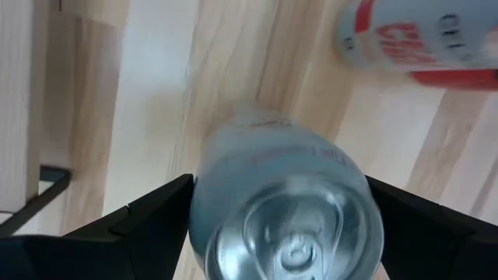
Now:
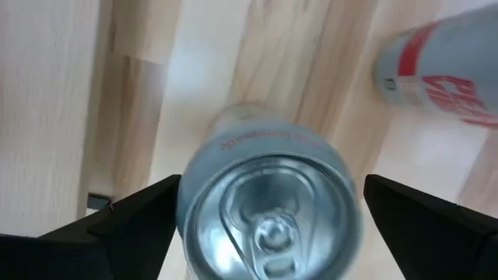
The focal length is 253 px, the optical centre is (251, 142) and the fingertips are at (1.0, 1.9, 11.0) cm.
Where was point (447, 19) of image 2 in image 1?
out of view
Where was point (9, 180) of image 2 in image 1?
out of view
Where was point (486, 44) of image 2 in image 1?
out of view
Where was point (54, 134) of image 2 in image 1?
out of view
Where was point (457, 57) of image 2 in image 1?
[404, 4]
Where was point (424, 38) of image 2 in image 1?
out of view
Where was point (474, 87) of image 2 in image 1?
[418, 30]
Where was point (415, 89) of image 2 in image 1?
[370, 44]
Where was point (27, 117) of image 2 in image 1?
out of view
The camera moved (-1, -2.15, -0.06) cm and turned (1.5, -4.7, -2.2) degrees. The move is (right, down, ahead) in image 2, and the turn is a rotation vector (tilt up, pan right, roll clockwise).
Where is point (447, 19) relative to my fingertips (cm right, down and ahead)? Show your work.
Match in image 1: out of view, so can't triangulate
Estimated depth ≈ 13.9 cm
Right of the camera ≈ 10.9 cm
Down from the camera ≈ -6.9 cm
Offset = (right, down, depth) - fingertips = (10.9, -6.9, 13.9) - (1.0, 1.9, 11.0) = (9.9, -8.8, 2.9) cm
Between the fingers? no
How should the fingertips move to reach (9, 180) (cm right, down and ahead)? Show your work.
Match in image 1: out of view, so can't triangulate
Estimated depth ≈ 13.9 cm
Right of the camera ≈ -13.5 cm
Down from the camera ≈ 2.1 cm
Offset = (right, down, depth) - fingertips = (-13.5, 2.1, 13.9) - (1.0, 1.9, 11.0) = (-14.5, 0.2, 2.9) cm
Between the fingers? no
